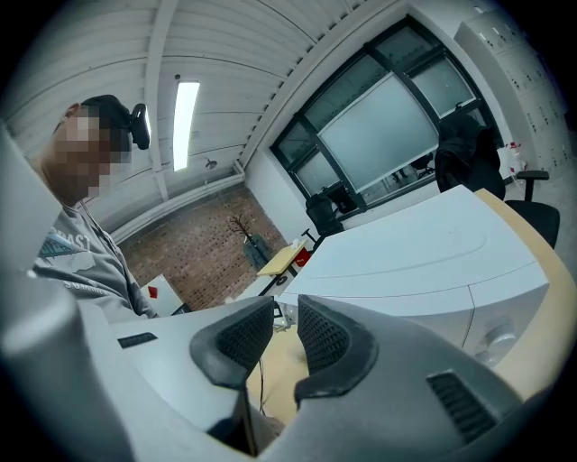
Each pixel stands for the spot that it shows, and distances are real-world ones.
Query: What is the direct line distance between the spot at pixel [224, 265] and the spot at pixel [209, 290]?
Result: About 0.59 metres.
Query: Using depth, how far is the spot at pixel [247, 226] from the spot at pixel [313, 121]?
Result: About 2.73 metres.
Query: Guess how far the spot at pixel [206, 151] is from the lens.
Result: About 2.13 metres.
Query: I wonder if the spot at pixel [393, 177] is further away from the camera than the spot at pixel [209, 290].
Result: No.
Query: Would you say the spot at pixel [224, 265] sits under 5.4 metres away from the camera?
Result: Yes.
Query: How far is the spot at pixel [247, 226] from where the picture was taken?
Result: About 3.29 metres.
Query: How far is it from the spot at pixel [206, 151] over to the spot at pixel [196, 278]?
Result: About 2.44 metres.
